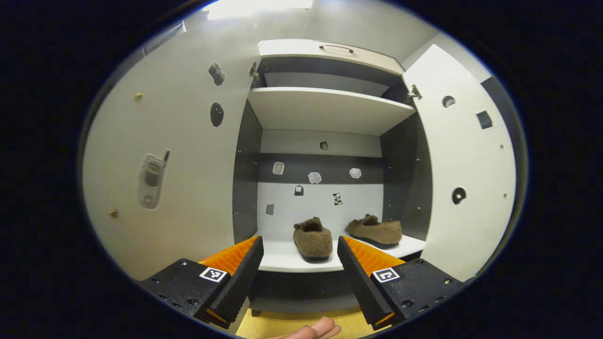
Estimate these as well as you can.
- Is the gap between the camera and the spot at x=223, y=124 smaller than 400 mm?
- Yes.
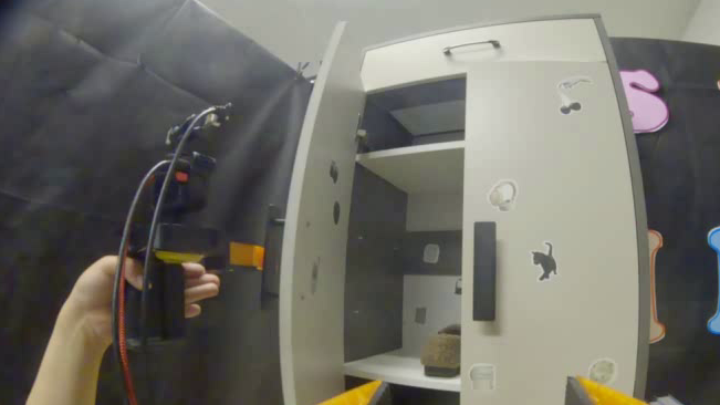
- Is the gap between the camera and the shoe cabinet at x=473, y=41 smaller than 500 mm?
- No.
